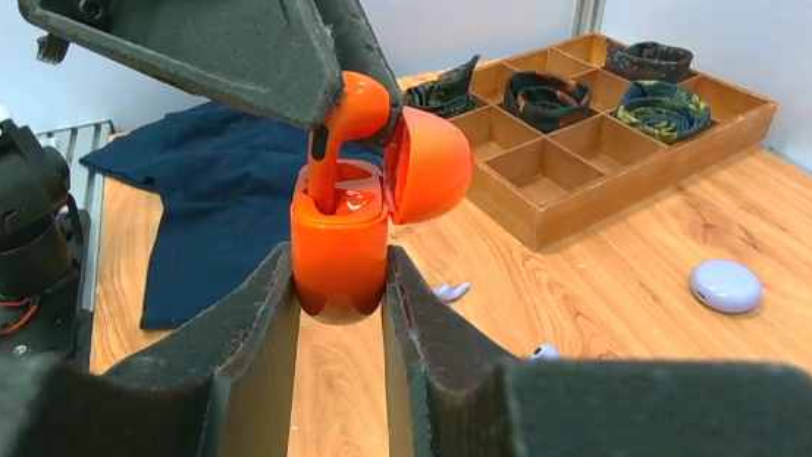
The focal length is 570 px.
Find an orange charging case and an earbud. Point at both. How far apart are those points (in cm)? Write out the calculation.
Orange charging case: at (347, 199), depth ≈ 11.6 cm
Earbud: at (363, 110), depth ≈ 11.5 cm
Offset across the image ≈ 1.8 cm
Depth offset = 11.6 − 11.5 = 0.1 cm
Straight-line distance = √(offset across the image² + depth offset²) = √(1.8² + 0.1²) = 1.8 cm
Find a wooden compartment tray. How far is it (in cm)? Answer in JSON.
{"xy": [545, 187], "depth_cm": 58.7}
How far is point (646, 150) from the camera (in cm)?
57.4
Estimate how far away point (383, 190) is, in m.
0.12
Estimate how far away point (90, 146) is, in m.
0.71
